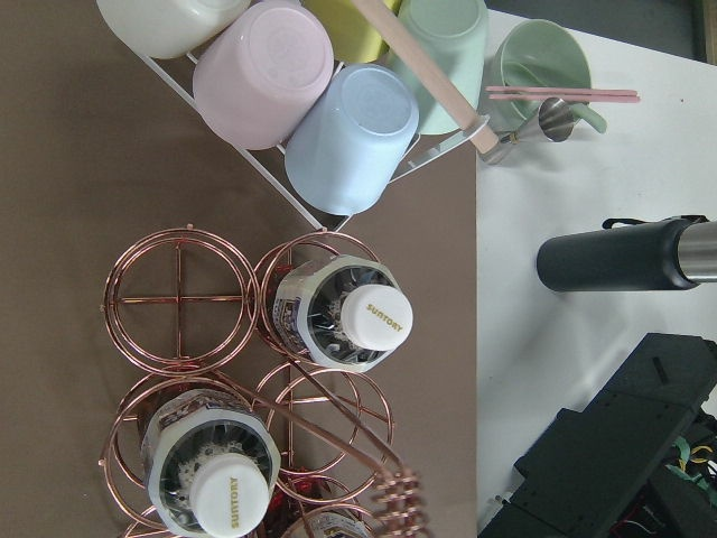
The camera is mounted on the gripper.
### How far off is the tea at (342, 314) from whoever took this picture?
Maybe 10 inches.

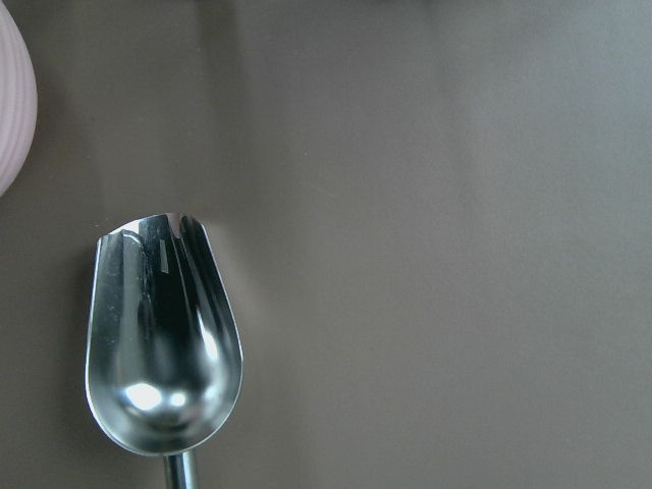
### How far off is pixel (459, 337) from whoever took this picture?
Maybe 12 inches.

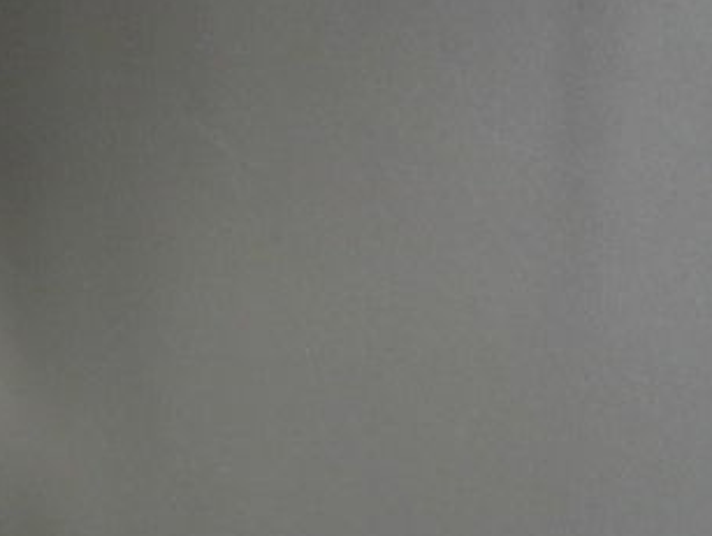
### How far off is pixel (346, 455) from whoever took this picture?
Maybe 12 inches.

